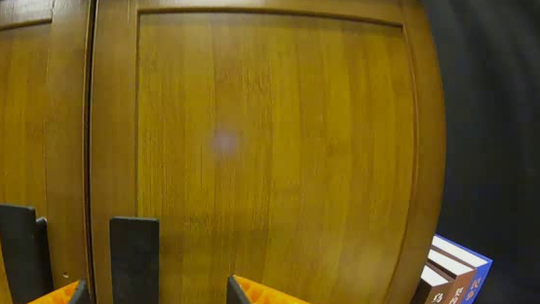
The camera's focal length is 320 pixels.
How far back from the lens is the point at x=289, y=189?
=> 225 millimeters.
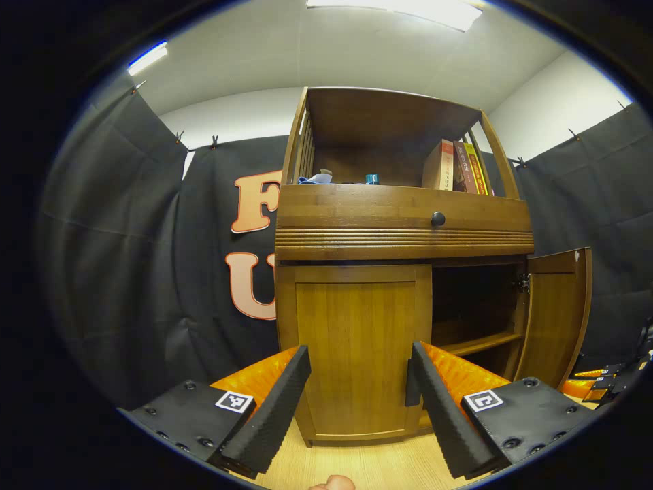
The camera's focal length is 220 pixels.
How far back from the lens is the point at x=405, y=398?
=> 286 millimeters.
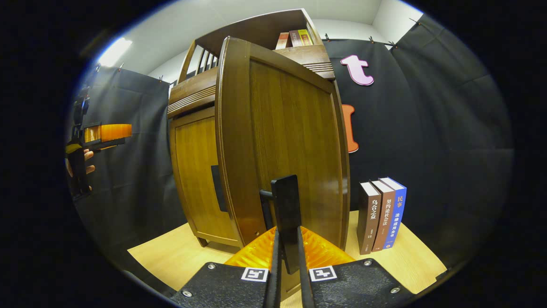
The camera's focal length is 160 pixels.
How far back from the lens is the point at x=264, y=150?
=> 181 millimeters.
